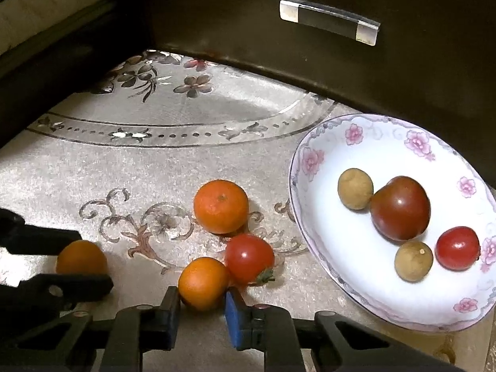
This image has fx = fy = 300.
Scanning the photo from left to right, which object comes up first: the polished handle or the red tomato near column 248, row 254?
the red tomato
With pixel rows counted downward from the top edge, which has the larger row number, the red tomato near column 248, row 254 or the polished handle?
the red tomato
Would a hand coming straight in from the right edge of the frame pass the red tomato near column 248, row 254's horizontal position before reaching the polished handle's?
no
